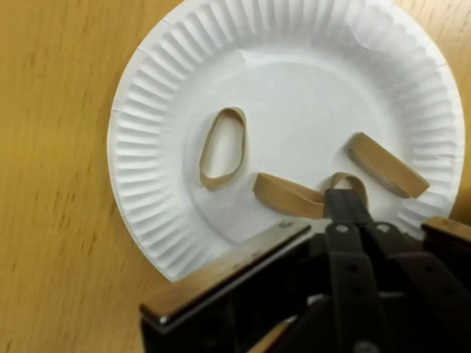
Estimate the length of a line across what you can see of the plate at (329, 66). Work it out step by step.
Real span ≈ 21.9 cm
Edge pixels: (107, 152), (457, 92)
Apparent span = √((457 − 107)² + (152 − 92)²) = 355 px
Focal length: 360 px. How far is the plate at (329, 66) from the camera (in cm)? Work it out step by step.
Distance = focal length × real span / apparent span = 360 × 21.9 / 355 = 22.2 cm
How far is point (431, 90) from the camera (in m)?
0.219
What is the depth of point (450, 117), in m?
0.222
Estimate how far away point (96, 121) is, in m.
0.231
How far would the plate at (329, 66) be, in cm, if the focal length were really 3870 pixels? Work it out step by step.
Distance = focal length × real span / apparent span = 3870 × 21.9 / 355 = 238.7 cm
